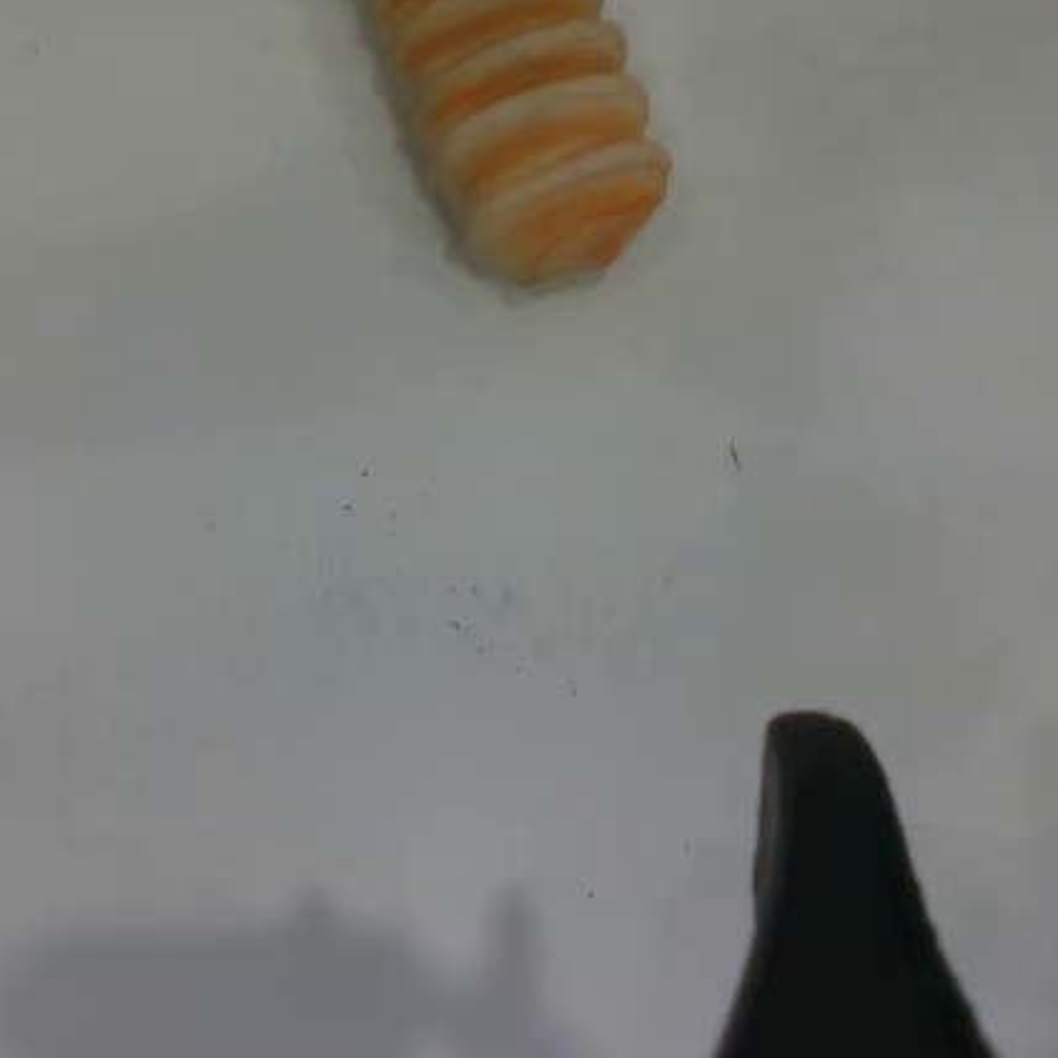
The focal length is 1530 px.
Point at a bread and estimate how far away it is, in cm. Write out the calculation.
Position in the image: (525, 106)
Opposite edges: (398, 88), (600, 12)
Apparent span = √((600 − 398)² + (88 − 12)²) = 216 px
Real span ≈ 5.9 cm
Distance = focal length × real span ÷ apparent span = 1530 × 5.9 ÷ 216 = 41.8 cm
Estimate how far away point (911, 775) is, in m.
0.408
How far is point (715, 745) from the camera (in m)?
0.402
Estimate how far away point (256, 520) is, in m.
0.400
